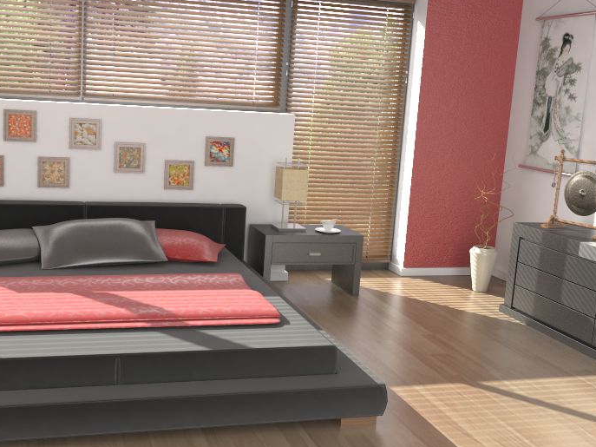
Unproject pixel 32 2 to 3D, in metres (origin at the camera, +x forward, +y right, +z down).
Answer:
(5.05, -1.77, -1.47)

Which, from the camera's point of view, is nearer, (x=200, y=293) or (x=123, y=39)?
(x=200, y=293)

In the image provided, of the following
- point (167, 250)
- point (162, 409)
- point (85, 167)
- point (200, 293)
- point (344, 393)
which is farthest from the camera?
point (85, 167)

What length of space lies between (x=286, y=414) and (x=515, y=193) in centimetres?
355

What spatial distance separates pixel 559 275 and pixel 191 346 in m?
2.52

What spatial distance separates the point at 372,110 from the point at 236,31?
121 centimetres

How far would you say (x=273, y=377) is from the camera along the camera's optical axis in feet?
10.5

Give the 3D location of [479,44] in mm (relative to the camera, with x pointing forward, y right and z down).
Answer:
(5902, 1367, -1350)

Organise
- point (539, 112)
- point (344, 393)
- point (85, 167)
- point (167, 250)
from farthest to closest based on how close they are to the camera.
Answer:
point (539, 112), point (85, 167), point (167, 250), point (344, 393)

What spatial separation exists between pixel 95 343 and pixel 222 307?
2.17 ft

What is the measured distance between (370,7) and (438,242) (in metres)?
1.88

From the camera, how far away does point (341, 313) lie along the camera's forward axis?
487cm

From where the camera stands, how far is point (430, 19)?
574 centimetres

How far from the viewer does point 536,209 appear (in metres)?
5.78

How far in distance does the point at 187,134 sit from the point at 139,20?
86 cm

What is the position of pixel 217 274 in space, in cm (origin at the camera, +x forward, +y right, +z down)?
(416, -44, 28)

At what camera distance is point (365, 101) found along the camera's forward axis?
5.94 m

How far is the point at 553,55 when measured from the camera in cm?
558

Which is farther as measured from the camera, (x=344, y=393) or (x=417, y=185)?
(x=417, y=185)

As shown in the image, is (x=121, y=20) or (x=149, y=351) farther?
(x=121, y=20)

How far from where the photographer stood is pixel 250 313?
11.5 ft

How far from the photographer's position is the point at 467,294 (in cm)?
559

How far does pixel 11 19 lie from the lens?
16.3 feet
